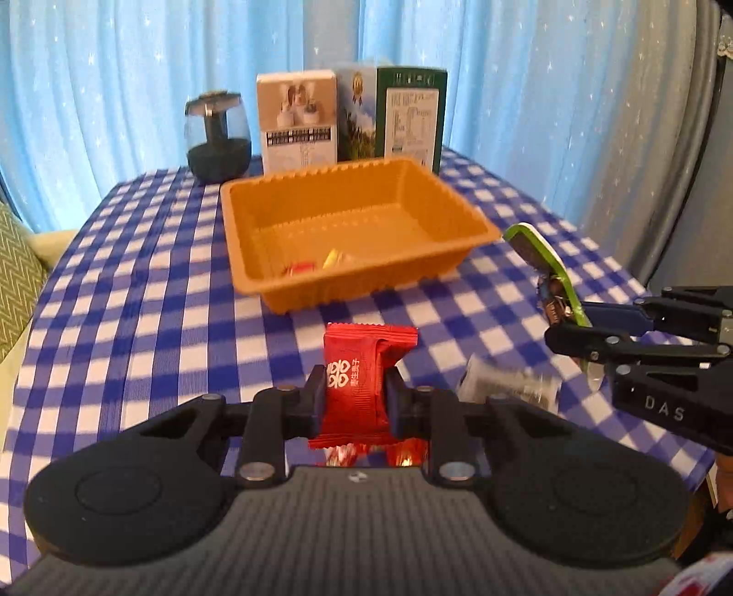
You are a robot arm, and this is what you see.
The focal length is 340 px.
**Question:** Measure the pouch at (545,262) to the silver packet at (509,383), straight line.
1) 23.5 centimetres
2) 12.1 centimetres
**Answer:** 2

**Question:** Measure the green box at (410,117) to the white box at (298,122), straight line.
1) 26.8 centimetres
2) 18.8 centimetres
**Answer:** 2

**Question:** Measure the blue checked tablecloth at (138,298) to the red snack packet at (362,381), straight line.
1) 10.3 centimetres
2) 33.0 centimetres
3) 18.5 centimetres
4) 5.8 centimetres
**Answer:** 2

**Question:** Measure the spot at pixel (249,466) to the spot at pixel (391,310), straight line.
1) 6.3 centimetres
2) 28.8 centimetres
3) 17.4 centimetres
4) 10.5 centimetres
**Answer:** 2

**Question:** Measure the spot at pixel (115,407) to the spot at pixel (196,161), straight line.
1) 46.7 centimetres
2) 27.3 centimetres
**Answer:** 1

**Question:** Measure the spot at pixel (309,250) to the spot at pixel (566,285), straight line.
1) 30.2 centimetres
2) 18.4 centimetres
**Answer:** 1

